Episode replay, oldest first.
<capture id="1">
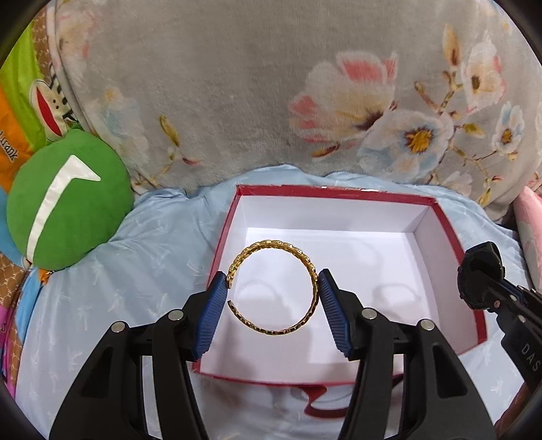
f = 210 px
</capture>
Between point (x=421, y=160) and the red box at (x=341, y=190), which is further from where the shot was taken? point (x=421, y=160)
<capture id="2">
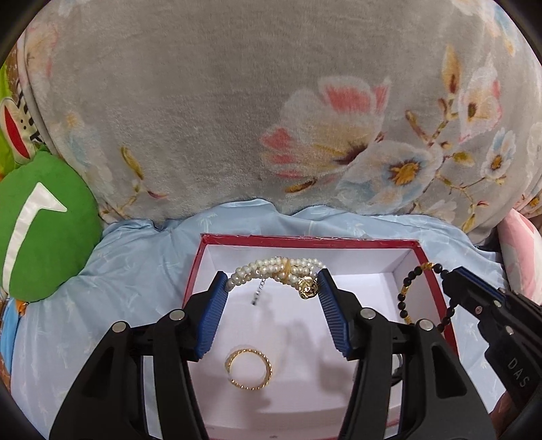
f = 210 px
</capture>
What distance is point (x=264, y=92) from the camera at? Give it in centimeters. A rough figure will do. about 22 centimeters
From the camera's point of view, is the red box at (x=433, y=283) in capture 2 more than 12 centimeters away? yep
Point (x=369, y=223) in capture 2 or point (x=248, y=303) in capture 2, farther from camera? point (x=369, y=223) in capture 2
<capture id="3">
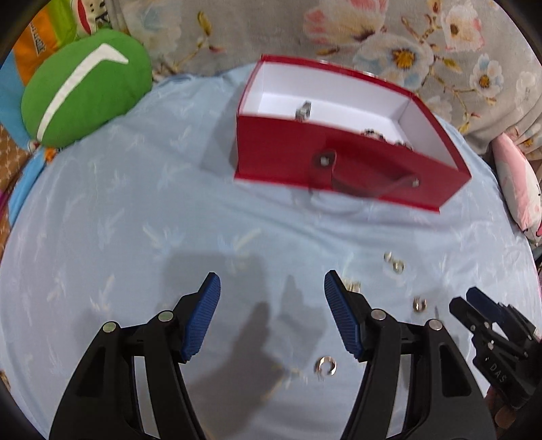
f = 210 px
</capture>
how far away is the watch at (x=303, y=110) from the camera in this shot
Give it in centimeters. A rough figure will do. about 33 centimeters
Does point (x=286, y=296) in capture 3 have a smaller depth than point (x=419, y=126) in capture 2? yep
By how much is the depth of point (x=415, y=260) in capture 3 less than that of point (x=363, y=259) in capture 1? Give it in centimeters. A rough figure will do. 10 centimeters
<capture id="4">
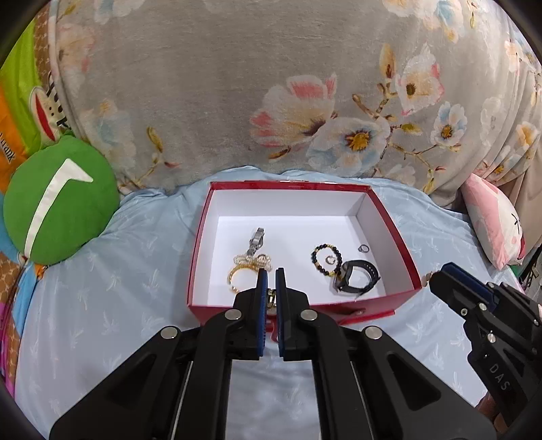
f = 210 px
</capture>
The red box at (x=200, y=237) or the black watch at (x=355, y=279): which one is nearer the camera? the red box
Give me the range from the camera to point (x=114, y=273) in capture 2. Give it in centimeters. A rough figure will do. about 30 centimeters
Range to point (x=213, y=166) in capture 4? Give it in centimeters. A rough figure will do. about 49 centimeters
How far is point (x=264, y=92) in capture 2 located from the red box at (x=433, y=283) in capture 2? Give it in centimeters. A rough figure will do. about 35 centimeters
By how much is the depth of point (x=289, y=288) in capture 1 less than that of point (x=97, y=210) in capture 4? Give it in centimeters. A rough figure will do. 11 centimeters
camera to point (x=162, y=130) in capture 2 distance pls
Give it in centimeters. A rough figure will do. about 25 centimeters
